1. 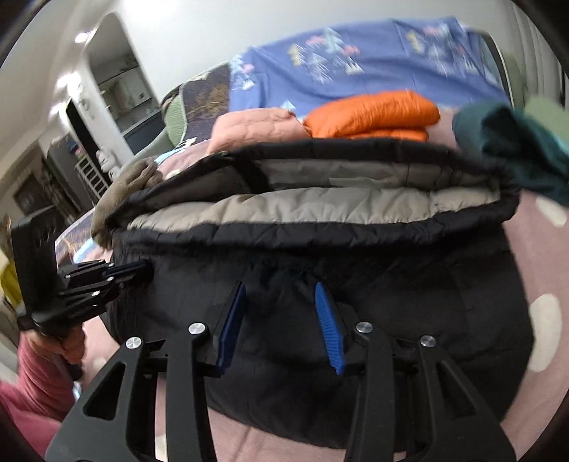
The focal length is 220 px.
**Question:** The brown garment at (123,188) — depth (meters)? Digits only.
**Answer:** 0.504

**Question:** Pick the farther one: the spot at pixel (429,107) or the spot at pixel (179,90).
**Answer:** spot at pixel (179,90)

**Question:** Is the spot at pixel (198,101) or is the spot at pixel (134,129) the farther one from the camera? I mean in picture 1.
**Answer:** spot at pixel (134,129)

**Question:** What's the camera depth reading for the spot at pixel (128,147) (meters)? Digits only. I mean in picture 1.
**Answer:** 2.160

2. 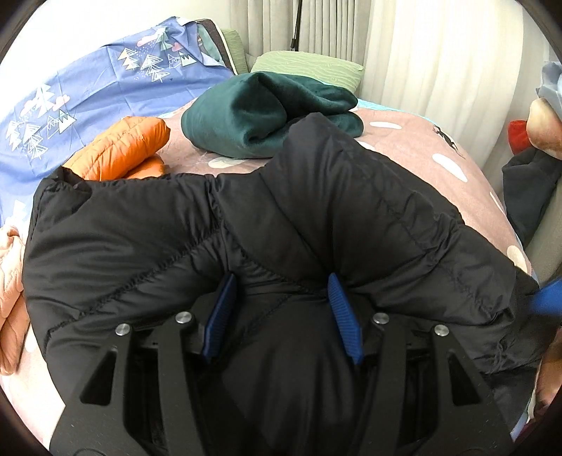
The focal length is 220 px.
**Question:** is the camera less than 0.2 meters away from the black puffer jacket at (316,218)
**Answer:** Yes.

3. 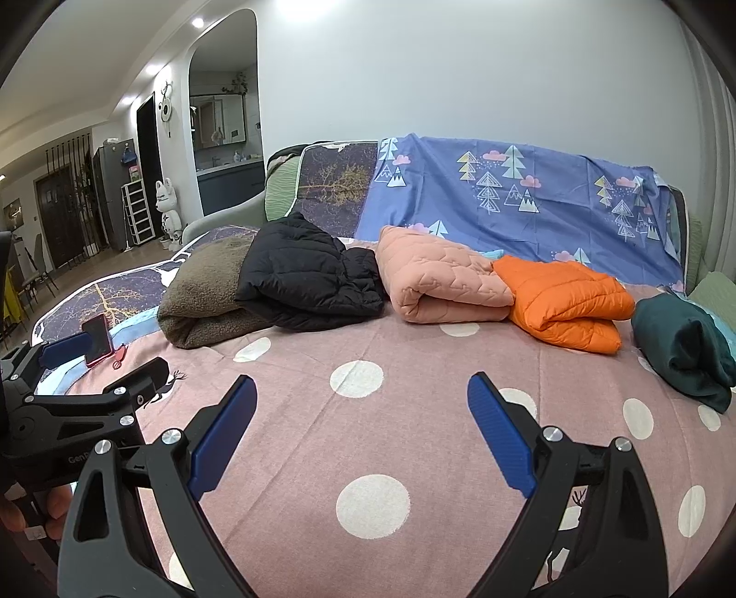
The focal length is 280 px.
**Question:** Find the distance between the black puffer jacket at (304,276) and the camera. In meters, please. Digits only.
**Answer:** 0.433

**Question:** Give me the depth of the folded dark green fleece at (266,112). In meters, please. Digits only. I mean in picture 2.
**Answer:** 0.240

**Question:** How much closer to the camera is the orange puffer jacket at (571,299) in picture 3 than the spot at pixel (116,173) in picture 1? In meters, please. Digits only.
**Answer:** 1.882

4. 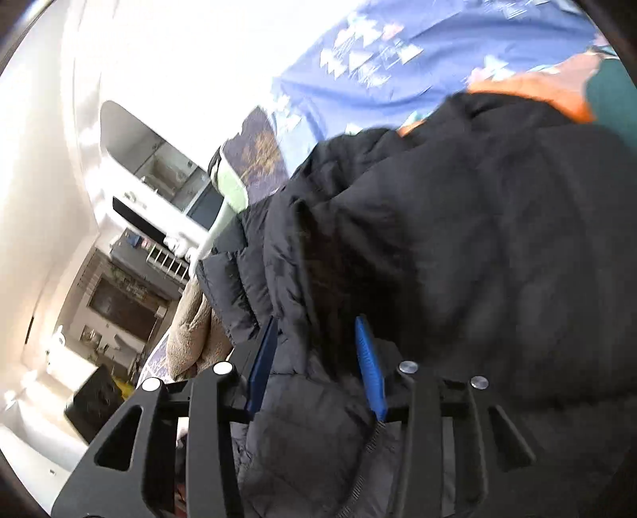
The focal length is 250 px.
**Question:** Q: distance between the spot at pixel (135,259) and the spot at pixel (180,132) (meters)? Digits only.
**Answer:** 2.772

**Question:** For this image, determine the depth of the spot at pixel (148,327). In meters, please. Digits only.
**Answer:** 3.664

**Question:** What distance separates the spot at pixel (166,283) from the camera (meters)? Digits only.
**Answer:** 3.320

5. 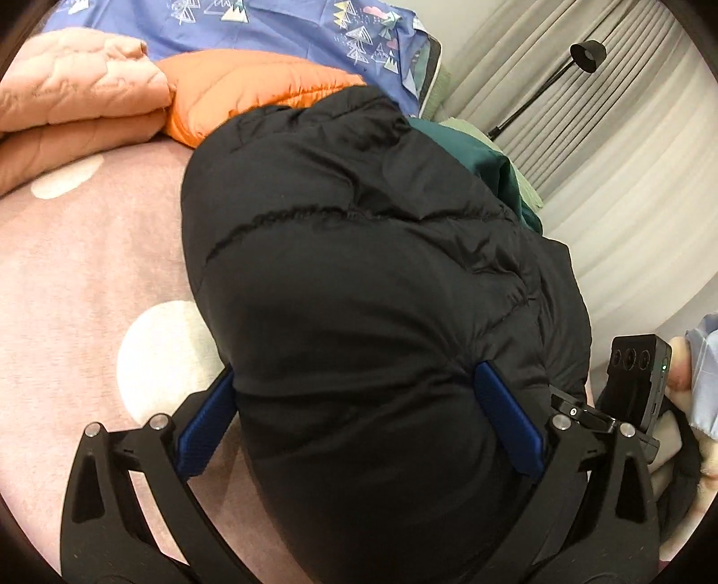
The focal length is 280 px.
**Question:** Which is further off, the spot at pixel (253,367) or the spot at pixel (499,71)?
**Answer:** spot at pixel (499,71)

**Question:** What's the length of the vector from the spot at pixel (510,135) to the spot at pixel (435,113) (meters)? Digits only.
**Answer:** 0.381

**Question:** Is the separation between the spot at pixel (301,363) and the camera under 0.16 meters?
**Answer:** Yes.

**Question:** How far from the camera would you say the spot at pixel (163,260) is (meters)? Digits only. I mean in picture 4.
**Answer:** 3.137

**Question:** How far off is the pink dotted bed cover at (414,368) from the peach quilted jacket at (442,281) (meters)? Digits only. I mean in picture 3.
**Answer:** 0.130

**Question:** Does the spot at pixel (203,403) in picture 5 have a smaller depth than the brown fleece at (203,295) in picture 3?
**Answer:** Yes.

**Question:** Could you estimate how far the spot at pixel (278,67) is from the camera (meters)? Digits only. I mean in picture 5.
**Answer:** 0.169

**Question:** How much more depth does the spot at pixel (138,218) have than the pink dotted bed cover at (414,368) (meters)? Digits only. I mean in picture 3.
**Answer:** 2.035

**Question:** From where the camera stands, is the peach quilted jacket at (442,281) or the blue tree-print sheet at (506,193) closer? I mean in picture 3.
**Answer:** peach quilted jacket

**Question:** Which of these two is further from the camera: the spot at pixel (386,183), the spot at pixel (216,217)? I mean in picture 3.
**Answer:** spot at pixel (216,217)

